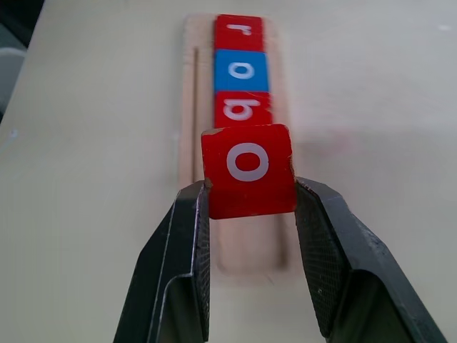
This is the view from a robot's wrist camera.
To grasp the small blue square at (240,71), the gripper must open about 3.1 centimetres.
